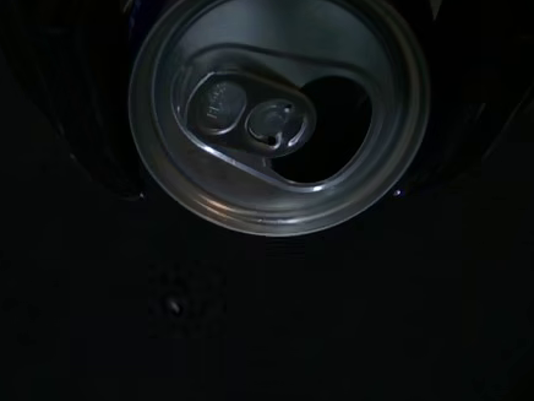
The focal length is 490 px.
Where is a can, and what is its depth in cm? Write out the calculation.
Position in the image: (279, 90)
Opposite edges: (130, 91), (429, 91)
Size in the image = 429 - 130 = 299 px
Real size ~ 4.9 cm
Distance = focal length * real size / size in the image = 490 * 4.9 / 299 = 8.0 cm
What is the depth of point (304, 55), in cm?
7.7
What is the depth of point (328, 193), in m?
0.093
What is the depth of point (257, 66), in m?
0.078
